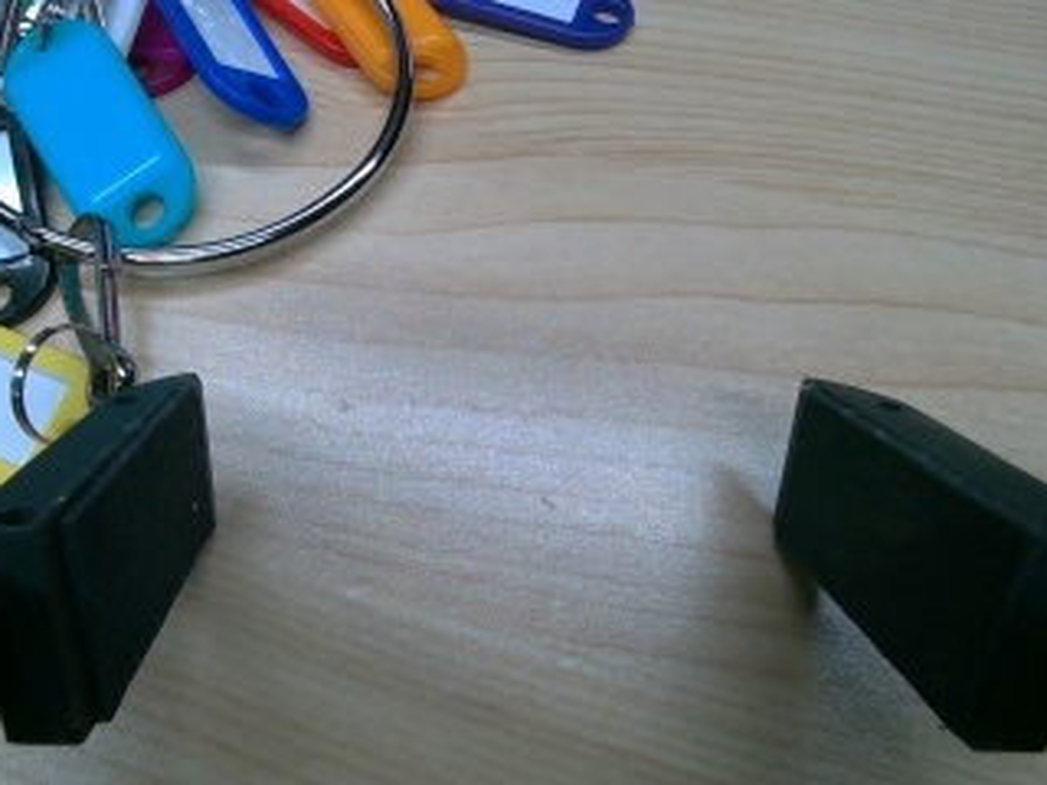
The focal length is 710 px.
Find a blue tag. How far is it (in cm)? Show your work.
Location: (112, 155)
Endpoints: (49, 169), (150, 102)
Size in pixels = √((150 − 49)² + (169 − 102)²) = 121 px
Real size ≈ 2.1 cm
Distance from the camera = focal length × real size ÷ size in pixels = 710 × 2.1 ÷ 121 = 12.3 cm
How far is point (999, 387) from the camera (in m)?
0.114
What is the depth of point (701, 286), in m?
0.122
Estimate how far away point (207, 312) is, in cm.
11.8
